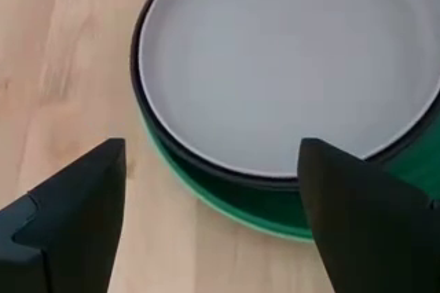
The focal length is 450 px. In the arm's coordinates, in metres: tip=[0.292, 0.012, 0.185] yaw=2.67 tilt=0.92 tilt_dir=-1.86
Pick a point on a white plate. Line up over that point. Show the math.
White plate: at (300, 43)
Going straight down, the gripper lands at: (261, 280)
Gap right in the picture ~ 0.041 m
Gap up in the picture ~ 0.137 m
Picture right, in the arm's axes = (cos(yaw), sin(yaw)) = (cos(2.67), sin(2.67)) = (-0.891, 0.454)
Picture up, in the arm's axes = (-sin(yaw), cos(yaw)) = (-0.454, -0.891)
Move = gap right * picture right + gap up * picture up = 0.041 * (-0.891, 0.454) + 0.137 * (-0.454, -0.891) = (-0.099, -0.103) m
New position = tip + move = (0.292, 0.012) + (-0.099, -0.103) = (0.193, -0.091) m
Length of the move = sqrt((-0.099)**2 + (-0.103)**2) = 0.143 m
Lined up already (within 0.02 m)? 0.143 >= 0.02, so no
